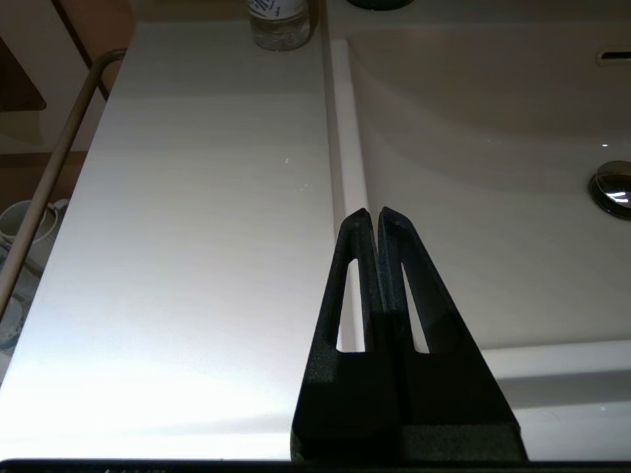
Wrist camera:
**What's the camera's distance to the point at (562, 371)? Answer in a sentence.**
Relative to the camera, the point at (562, 371) sits at a depth of 21.2 centimeters.

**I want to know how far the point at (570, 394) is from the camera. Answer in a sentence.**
As far as I can tell, the point at (570, 394) is 23.2 centimeters from the camera.

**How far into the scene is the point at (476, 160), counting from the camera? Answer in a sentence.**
As far as I can tell, the point at (476, 160) is 45.7 centimeters from the camera.

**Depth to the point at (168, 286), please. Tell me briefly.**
The depth at the point at (168, 286) is 30.3 centimeters.

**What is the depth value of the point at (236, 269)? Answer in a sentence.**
In this image, the depth of the point at (236, 269) is roughly 31.2 centimeters.

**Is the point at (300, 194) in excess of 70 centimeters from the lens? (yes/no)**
No

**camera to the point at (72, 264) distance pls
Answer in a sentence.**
The point at (72, 264) lies at roughly 31.4 centimeters from the camera.

